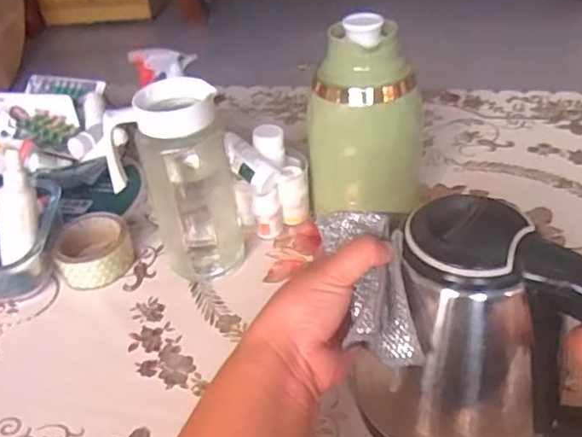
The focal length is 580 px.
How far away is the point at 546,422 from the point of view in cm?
42.1

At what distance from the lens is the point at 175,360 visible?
1.797 ft

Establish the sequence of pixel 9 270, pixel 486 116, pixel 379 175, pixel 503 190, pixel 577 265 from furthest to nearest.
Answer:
pixel 486 116
pixel 503 190
pixel 379 175
pixel 9 270
pixel 577 265

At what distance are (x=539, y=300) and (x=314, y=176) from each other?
35.6cm

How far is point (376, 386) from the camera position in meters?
0.450

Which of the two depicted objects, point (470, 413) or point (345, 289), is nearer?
point (345, 289)

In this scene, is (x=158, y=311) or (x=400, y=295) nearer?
(x=400, y=295)

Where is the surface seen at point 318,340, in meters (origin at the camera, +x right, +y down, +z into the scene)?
(0.017, 0.076, 0.356)

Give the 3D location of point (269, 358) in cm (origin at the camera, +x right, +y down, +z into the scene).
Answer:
(-1.3, 8.4, 34.4)

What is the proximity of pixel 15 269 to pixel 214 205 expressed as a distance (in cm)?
21.3

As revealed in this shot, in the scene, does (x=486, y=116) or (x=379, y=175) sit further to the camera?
(x=486, y=116)

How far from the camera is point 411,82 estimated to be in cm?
60.5

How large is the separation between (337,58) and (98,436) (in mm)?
429

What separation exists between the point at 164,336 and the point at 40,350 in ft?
0.407

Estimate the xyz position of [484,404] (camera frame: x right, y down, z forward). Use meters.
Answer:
(0.141, 0.136, 0.421)

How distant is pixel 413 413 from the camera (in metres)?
0.439

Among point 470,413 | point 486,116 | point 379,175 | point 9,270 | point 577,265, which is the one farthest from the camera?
point 486,116

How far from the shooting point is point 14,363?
561 millimetres

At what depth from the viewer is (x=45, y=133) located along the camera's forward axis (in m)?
0.749

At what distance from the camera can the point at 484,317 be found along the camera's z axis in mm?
385

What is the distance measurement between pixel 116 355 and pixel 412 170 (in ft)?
1.214

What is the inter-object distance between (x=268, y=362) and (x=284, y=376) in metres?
0.013

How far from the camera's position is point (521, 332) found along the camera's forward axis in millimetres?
383
